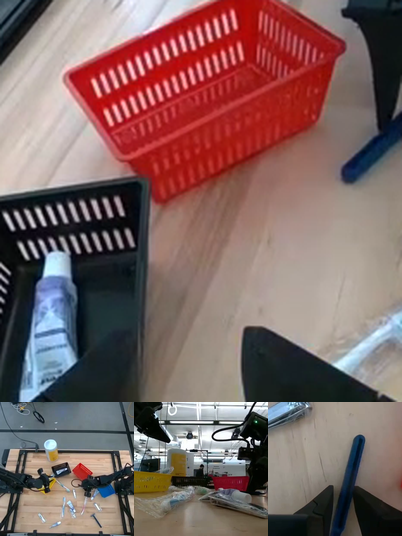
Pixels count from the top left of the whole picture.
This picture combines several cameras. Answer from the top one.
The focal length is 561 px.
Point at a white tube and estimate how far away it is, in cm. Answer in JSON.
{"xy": [52, 321], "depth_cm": 30.4}
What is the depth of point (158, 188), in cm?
35.0
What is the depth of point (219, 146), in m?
0.343
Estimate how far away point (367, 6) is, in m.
0.307
